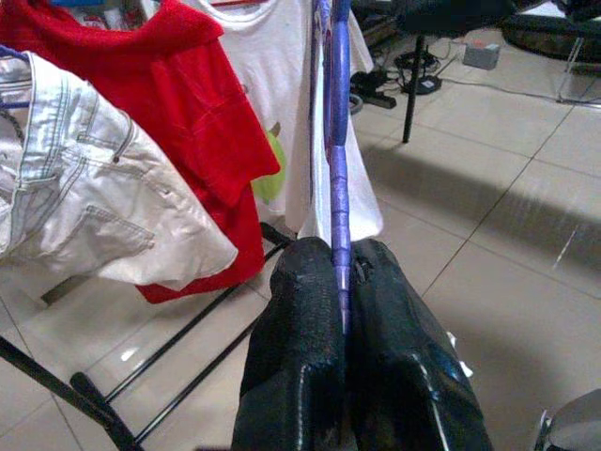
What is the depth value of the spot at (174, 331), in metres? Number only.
1.078
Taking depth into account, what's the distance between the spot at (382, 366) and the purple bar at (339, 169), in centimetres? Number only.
4.9
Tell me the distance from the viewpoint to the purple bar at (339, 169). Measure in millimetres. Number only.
94
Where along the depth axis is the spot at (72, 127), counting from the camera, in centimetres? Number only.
44.4
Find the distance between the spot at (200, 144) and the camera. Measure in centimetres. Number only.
63.4
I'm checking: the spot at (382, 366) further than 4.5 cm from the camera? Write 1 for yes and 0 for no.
1
